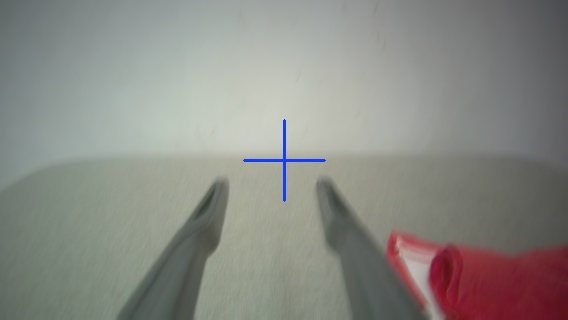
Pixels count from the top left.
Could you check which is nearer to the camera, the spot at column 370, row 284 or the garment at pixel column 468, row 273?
the spot at column 370, row 284
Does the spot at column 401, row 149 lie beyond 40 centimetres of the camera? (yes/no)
yes
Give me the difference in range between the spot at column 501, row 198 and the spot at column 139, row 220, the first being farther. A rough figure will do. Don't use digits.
five centimetres
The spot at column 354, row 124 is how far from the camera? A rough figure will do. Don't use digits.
fifty-six centimetres
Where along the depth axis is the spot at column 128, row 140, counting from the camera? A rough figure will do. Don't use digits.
fifty-four centimetres
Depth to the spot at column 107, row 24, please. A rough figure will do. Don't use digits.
forty centimetres
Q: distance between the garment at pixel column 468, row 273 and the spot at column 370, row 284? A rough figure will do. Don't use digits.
seventeen centimetres
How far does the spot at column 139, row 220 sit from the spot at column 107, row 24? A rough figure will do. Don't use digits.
forty centimetres
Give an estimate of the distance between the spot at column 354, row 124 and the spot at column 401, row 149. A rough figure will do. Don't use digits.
sixteen centimetres
